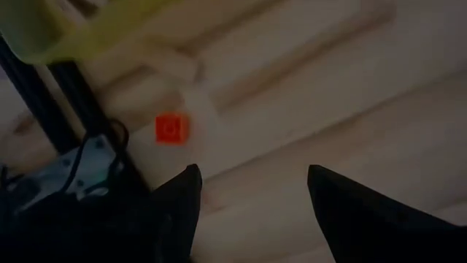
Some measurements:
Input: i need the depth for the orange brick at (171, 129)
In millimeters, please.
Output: 267 millimeters.
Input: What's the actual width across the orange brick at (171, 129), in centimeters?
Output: 3.9 centimeters.
